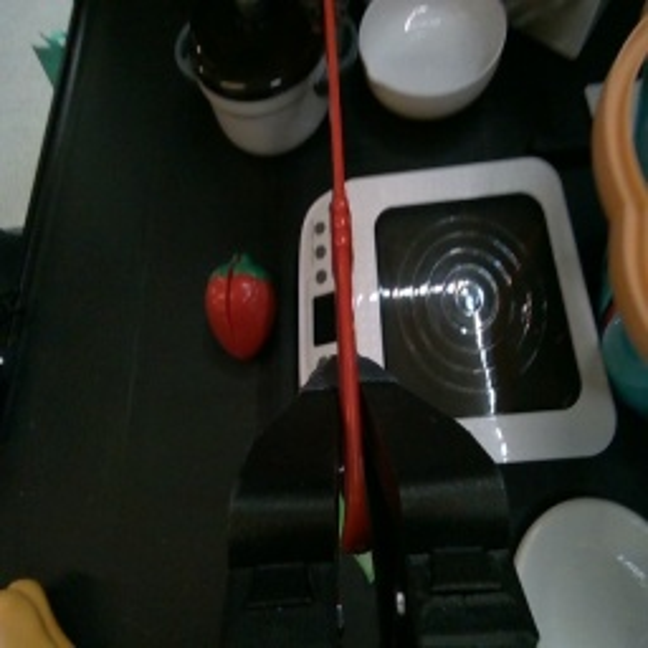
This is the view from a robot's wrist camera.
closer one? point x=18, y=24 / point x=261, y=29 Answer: That would be point x=261, y=29.
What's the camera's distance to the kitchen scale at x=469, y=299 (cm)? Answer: Somewhere near 27.6 cm.
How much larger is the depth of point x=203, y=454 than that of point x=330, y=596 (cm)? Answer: Point x=203, y=454 sits 20.8 cm further back.
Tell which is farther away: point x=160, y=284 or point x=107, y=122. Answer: point x=107, y=122
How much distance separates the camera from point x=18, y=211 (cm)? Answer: Roughly 37.2 cm.
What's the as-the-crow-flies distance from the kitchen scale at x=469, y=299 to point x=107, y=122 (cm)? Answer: About 37.6 cm, straight-line.
